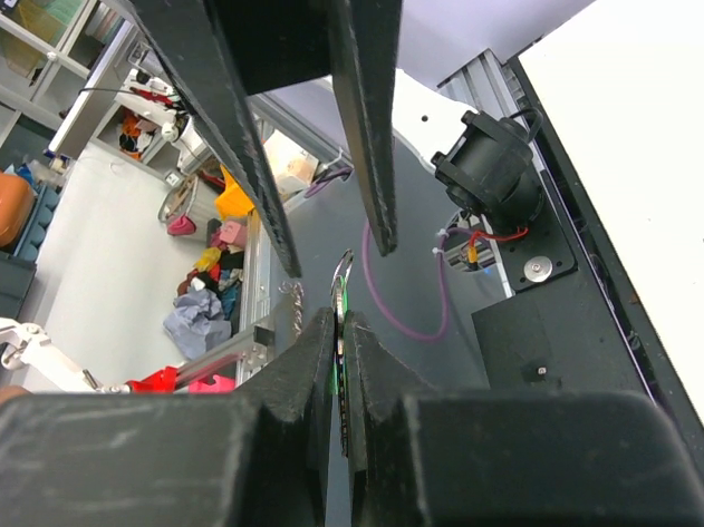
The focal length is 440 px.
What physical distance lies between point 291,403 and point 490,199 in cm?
37.5

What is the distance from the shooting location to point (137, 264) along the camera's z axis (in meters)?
2.450

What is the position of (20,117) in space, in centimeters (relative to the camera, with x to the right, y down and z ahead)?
(-192.7, -85.0, 250.6)

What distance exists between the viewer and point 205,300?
93.95 inches

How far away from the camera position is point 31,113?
96.55 inches

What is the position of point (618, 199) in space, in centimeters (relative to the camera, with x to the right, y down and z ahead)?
(26.9, -6.4, 44.2)

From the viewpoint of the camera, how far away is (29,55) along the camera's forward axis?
2290 millimetres

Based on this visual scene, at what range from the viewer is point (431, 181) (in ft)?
2.088

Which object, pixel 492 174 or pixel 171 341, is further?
pixel 171 341

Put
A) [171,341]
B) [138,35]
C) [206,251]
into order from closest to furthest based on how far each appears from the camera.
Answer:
[138,35]
[171,341]
[206,251]

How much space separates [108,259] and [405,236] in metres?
2.202

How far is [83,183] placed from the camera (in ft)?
8.013

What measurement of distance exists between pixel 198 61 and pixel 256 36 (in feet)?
0.141

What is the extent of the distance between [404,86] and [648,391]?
34.6 cm

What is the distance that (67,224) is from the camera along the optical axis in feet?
7.429

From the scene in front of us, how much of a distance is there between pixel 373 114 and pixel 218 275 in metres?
2.534

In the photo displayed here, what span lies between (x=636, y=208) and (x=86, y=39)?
2.958 meters

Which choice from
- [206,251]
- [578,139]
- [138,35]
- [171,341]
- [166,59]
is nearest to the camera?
[166,59]

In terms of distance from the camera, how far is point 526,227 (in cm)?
48.7

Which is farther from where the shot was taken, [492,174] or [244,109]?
[492,174]

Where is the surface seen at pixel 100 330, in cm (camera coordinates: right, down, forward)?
(-124.5, 33.2, 215.0)

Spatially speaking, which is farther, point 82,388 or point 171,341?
point 171,341

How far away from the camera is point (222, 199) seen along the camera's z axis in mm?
950
